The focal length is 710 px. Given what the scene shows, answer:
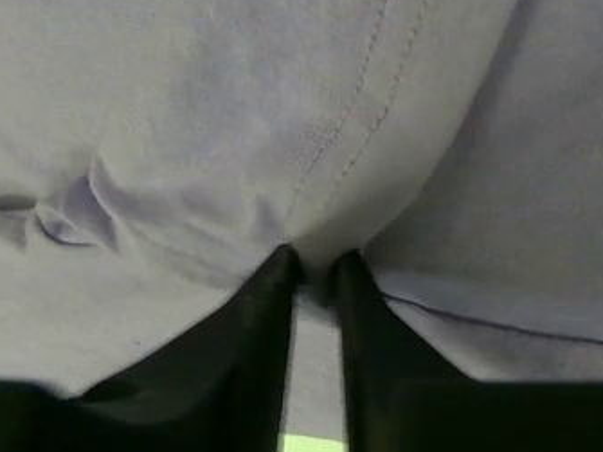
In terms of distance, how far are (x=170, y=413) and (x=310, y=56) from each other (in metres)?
0.072

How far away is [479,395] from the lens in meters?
0.041

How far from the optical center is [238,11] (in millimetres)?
126

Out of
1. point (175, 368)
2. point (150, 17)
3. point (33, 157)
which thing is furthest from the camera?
point (33, 157)

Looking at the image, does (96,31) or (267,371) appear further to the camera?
(96,31)

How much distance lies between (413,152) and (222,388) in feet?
0.187

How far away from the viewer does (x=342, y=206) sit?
139 mm

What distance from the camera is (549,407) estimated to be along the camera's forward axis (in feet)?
0.110

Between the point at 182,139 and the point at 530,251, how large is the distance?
0.244 feet

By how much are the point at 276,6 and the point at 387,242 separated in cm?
5.2

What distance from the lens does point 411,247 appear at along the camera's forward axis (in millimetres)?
142

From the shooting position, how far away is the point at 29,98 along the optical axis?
182 millimetres

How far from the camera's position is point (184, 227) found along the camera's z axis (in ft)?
0.541

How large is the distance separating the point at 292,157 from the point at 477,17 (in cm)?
4.9

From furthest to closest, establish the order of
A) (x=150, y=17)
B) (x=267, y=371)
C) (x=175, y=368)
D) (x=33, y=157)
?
(x=33, y=157) > (x=150, y=17) > (x=267, y=371) > (x=175, y=368)

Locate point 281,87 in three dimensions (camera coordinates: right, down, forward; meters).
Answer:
(-0.004, -0.026, 0.131)

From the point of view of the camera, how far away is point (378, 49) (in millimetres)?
117

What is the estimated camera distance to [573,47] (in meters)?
0.104

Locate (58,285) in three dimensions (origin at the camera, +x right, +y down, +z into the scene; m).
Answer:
(-0.077, 0.018, 0.230)

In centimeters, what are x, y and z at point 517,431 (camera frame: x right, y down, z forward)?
(1.1, 1.0, 3.6)

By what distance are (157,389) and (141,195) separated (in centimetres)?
9.2

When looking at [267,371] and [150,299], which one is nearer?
[267,371]

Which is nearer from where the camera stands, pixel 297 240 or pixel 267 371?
pixel 267 371
